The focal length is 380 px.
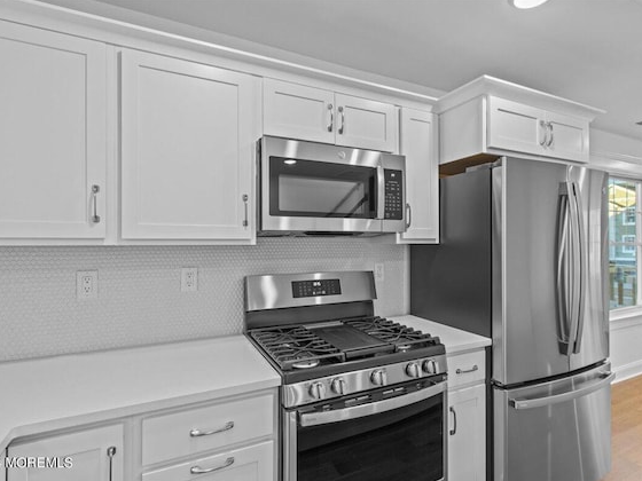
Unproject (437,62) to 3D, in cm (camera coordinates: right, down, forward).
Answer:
(72, -110, 234)

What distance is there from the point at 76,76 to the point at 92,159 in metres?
0.32

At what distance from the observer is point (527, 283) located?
6.44ft

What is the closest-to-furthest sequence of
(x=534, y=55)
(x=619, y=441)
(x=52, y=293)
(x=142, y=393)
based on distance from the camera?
(x=142, y=393) < (x=52, y=293) < (x=534, y=55) < (x=619, y=441)

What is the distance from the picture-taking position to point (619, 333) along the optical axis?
3.87m

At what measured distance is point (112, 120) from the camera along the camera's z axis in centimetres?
154

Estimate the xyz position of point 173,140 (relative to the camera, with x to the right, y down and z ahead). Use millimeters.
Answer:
(-633, -431, 1644)

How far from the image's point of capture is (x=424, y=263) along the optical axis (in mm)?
2463

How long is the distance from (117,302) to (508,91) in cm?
234

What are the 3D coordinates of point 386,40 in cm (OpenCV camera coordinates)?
(36, -110, 209)

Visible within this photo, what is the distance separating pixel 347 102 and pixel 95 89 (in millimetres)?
1154

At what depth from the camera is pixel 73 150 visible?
1.48 meters

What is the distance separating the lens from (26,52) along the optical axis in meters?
1.41

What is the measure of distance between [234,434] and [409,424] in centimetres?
78

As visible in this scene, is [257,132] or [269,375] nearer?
[269,375]

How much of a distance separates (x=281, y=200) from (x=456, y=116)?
1.22m

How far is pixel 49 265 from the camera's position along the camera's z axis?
1718 millimetres

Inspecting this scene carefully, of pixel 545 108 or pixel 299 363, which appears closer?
pixel 299 363

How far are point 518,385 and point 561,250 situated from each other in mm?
756

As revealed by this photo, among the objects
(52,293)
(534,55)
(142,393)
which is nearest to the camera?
(142,393)

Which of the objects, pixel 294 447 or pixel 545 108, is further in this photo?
pixel 545 108

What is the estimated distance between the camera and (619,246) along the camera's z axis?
4197mm

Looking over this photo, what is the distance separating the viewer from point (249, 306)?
6.76ft
